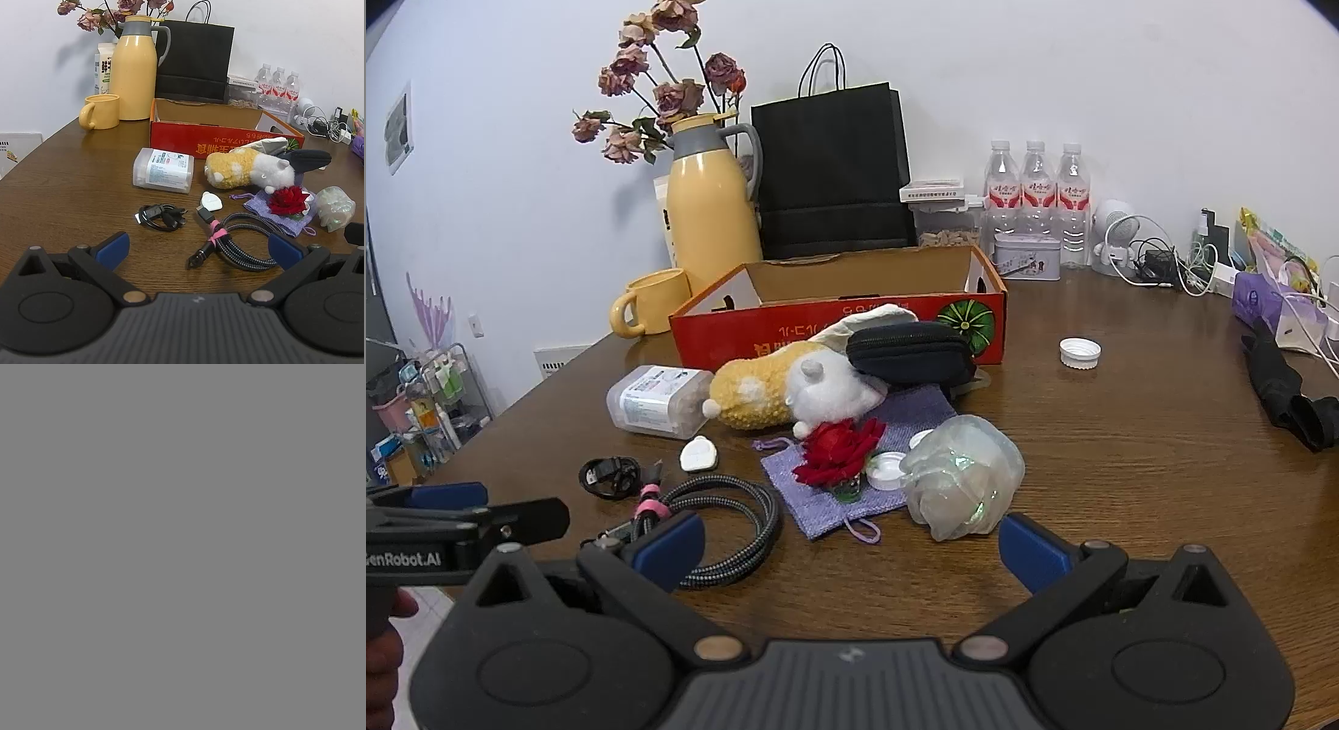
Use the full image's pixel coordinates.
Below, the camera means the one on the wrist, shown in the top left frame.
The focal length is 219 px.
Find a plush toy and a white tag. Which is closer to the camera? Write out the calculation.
Plush toy: at (247, 167), depth ≈ 31.6 cm
White tag: at (211, 202), depth ≈ 28.7 cm
Compare the depths: 28.7 < 31.6
Answer: white tag
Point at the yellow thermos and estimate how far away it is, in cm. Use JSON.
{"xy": [133, 68], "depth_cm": 50.8}
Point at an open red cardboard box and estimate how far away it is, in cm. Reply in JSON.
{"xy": [224, 136], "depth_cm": 39.9}
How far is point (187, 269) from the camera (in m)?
0.20
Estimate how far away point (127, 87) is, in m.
0.53
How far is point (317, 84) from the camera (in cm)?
77.6
